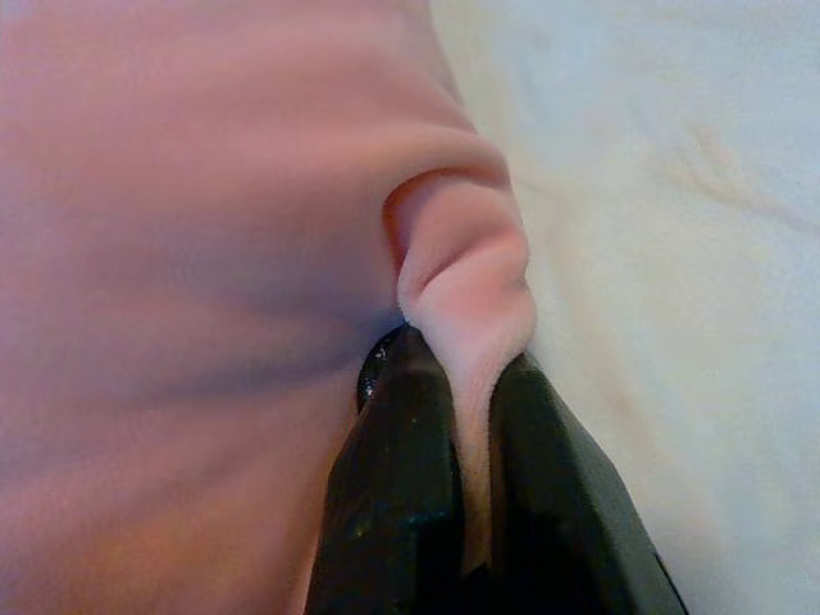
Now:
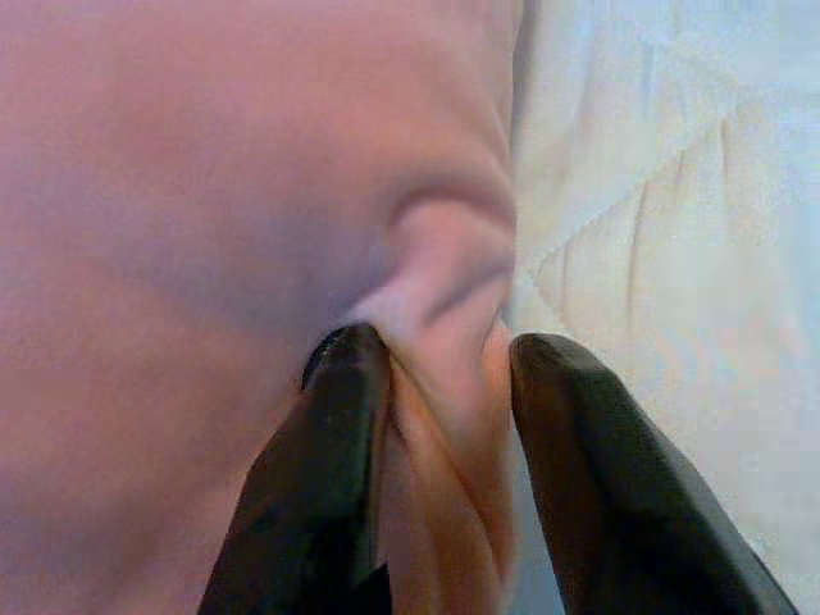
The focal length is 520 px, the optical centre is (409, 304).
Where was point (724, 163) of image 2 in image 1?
[549, 246]
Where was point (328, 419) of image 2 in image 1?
on the gripper
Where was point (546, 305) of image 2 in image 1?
hidden
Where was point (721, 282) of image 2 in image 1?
[562, 344]
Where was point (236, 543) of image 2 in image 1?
on the gripper
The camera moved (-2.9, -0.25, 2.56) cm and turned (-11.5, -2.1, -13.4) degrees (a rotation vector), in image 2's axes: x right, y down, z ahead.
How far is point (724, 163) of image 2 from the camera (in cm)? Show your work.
Match in image 1: (549, 246)
Lens distortion: small
Corrected for the turn = (549, 246) rotated by (11.5, 2.1, 13.4) degrees = (598, 175)
Shift in x = 598 - 724 = -126 px
Pixels from centre = 598 - 409 = 189 px
Depth = (focal length * move right - pixels from centre * move ahead) / shift = (520 * (-2.9) - 189 * 2.56) / (-126) = (-1508 - 483.84) / (-126) = -1991.84 / (-126) = 15.8 cm
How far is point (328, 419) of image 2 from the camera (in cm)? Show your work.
Match in image 1: it moves with the camera, so can't triangulate
Depth by eye ≈ 6.9 cm
